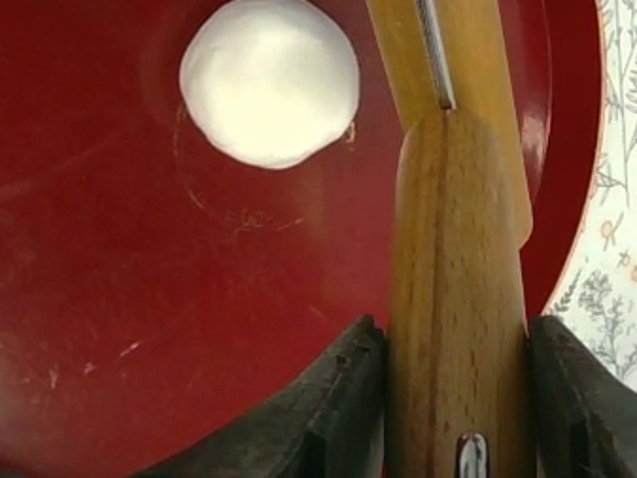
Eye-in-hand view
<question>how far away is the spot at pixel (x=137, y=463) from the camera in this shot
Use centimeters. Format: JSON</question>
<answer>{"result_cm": 31.1}</answer>
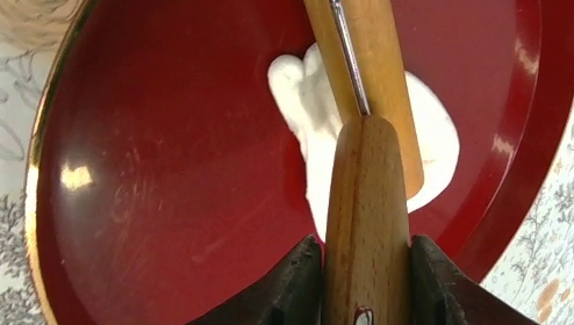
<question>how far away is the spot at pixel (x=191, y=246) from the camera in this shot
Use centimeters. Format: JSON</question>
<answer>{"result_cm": 22.5}</answer>
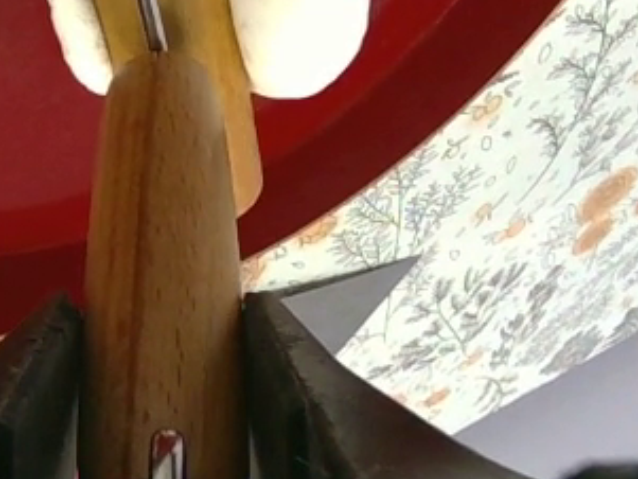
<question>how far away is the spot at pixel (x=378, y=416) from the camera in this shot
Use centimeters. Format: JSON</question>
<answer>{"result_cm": 9.4}</answer>
